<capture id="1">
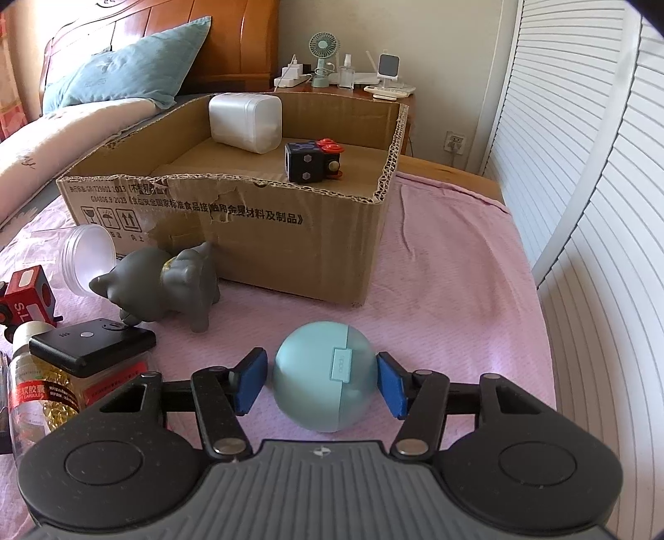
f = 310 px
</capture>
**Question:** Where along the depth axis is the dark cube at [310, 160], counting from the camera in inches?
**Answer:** approx. 9.5 in

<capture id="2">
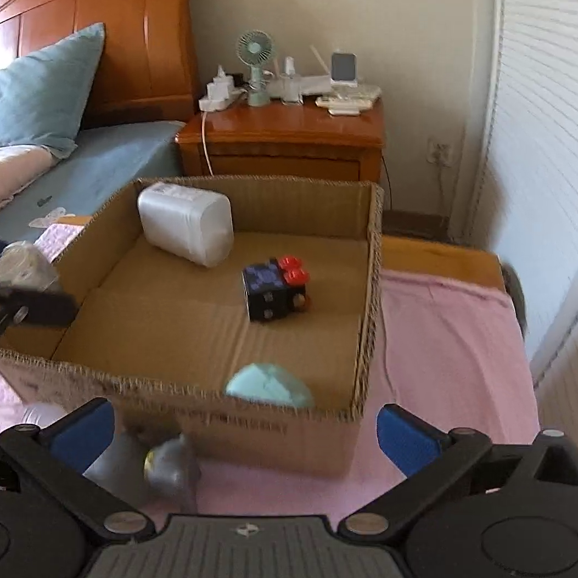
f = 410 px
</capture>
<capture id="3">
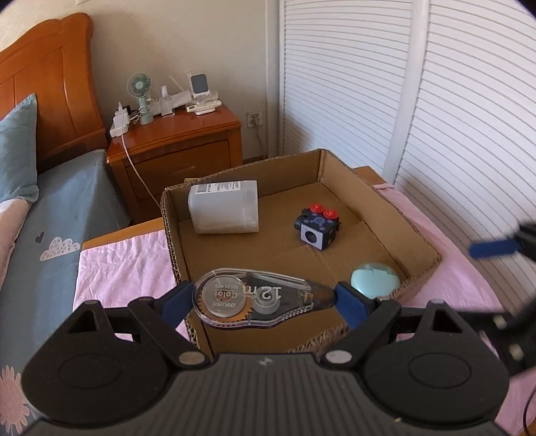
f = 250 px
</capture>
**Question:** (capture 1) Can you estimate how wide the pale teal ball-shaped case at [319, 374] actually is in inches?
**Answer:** approx. 1.7 in

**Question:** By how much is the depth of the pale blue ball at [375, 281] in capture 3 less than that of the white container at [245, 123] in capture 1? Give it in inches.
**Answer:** 1.8 in

